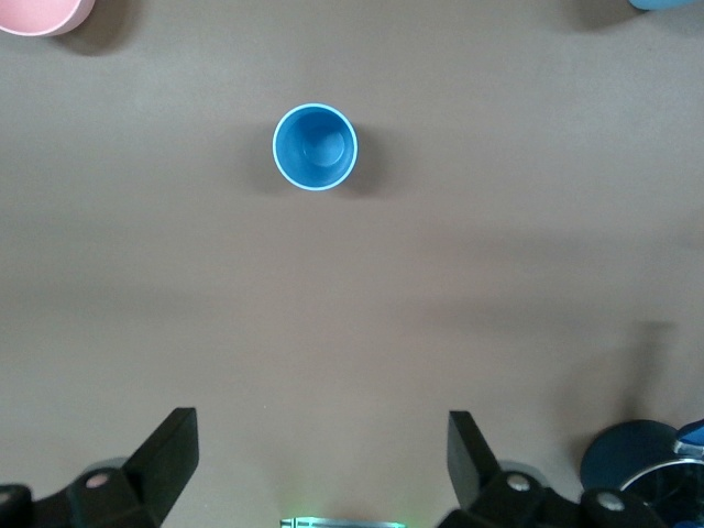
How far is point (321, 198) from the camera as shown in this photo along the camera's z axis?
51.4 centimetres

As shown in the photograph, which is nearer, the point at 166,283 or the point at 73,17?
the point at 73,17

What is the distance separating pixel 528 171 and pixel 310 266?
286 mm

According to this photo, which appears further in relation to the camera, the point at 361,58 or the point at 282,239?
the point at 282,239

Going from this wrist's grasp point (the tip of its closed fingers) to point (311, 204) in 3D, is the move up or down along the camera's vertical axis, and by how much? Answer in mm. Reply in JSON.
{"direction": "up", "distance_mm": 134}

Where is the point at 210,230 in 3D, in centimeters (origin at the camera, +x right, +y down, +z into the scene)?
(-17.9, -4.4, 52.7)

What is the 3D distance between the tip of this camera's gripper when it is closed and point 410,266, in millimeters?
384

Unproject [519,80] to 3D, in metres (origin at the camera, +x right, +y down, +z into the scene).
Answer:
(0.184, -0.206, 0.472)

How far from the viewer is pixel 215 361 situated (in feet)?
1.899

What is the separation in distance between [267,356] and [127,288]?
0.667ft

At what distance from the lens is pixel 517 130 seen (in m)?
0.486

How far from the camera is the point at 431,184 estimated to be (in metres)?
0.506

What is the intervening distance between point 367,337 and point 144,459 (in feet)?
1.495

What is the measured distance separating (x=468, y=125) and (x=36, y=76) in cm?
49.4

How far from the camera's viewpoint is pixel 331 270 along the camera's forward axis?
0.538 meters

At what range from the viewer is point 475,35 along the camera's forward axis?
1.508ft

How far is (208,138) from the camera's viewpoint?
49.6cm

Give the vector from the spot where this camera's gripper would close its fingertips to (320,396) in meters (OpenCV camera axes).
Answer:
(-0.037, 0.122, 0.427)

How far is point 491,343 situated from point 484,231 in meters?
0.153

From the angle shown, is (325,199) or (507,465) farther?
(507,465)

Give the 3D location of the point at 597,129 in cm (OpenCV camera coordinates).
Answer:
(27.9, -15.7, 48.4)

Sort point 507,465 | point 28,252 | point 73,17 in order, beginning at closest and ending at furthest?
point 73,17 < point 28,252 < point 507,465

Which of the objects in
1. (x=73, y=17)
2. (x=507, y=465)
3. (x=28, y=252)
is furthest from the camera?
(x=507, y=465)

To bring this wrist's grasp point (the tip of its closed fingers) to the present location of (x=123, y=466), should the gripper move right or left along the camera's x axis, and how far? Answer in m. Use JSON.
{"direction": "left", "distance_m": 0.051}

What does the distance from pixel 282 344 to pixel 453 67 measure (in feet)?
1.306

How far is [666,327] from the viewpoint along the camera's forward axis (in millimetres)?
552

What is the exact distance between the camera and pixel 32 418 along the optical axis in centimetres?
61.1
